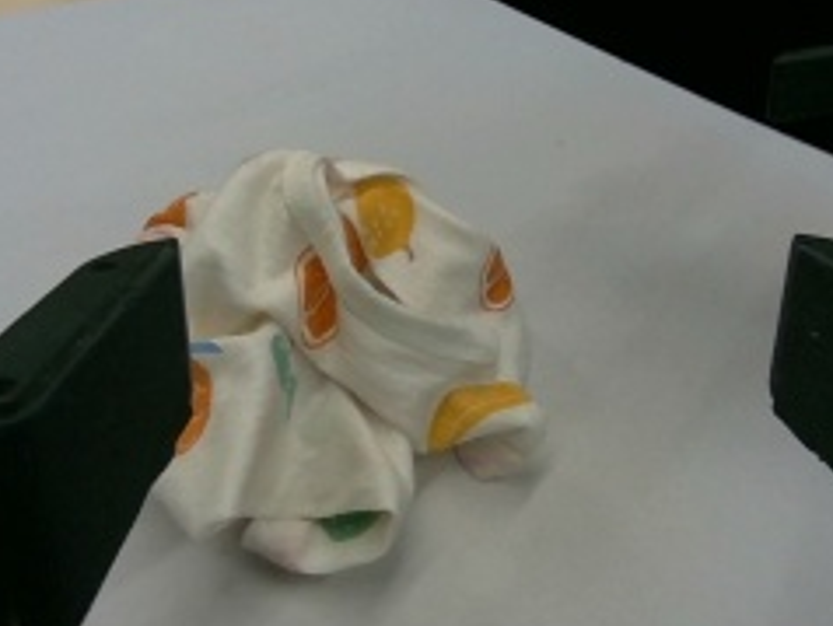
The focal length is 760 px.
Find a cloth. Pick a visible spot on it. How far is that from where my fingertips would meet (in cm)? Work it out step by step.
Where the fingertips would meet: at (492, 267), depth ≈ 11.2 cm
Cloth: at (355, 313), depth ≈ 22.5 cm
Ahead = object depth - fingertip depth = 22.5 - 11.2 = 11.3 cm
Right of the fingertips ≈ -3.0 cm
Down from the fingertips ≈ 2.0 cm
Distance = sqrt(ahead^2 + right^2 + down^2) = sqrt(11.3^2 + (-3.0)^2 + 2.0^2) = 11.9 cm
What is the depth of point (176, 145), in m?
0.370
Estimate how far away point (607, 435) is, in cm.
27.9
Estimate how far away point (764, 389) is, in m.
0.316
